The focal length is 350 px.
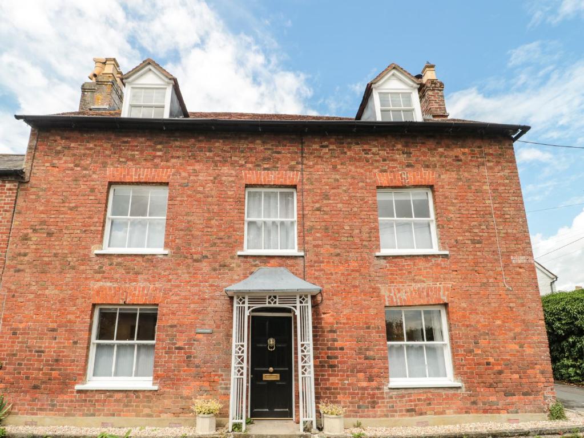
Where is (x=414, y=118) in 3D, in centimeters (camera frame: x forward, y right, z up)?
(929, 320, 264)

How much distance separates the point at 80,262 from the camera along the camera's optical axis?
7680 mm

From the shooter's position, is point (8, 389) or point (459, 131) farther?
point (459, 131)

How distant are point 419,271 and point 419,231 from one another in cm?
101

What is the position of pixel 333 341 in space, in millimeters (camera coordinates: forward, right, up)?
(7426, 872, -2575)

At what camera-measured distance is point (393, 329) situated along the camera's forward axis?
7.73m

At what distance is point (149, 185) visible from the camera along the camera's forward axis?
329 inches

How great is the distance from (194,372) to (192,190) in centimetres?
392

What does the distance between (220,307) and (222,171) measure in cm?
312

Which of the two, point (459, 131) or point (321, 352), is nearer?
point (321, 352)

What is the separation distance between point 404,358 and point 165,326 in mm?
5112

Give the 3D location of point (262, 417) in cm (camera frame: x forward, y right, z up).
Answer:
(727, -60, -407)

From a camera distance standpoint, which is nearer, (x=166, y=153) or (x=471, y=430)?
(x=471, y=430)

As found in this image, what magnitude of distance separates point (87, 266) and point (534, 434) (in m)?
9.44

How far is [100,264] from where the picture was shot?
7.70 metres

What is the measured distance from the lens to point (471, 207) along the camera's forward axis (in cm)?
836

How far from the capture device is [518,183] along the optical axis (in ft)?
28.3

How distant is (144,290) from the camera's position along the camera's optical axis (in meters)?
7.55

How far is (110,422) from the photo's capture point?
6926 mm

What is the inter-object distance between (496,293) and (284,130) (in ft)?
20.0

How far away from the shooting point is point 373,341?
7.46 meters
